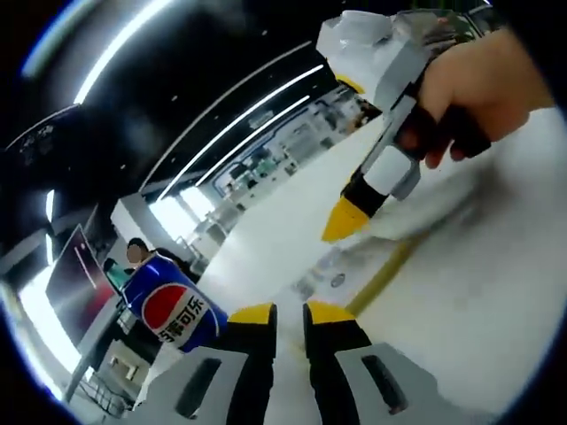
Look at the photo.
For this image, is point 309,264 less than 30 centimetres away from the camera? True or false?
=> True.
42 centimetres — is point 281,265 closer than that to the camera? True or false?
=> True.
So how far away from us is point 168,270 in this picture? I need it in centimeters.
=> ~13 centimetres.
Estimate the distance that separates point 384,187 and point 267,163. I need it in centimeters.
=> ~526 centimetres.
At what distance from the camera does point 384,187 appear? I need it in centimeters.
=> ~11 centimetres.
